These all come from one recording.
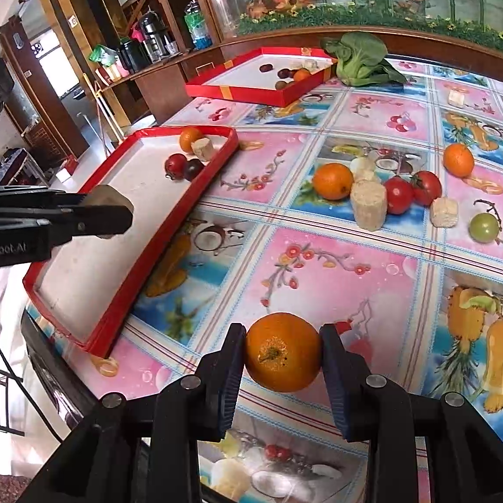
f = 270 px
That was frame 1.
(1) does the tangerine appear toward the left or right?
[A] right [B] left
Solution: A
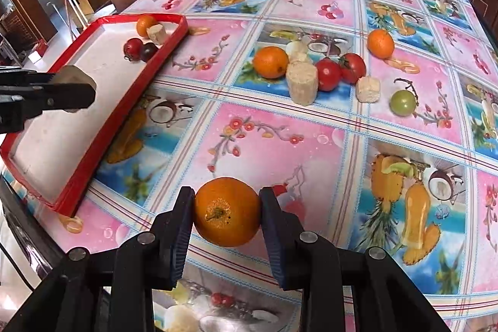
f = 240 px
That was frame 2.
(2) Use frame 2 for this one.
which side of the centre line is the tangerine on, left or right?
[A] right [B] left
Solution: A
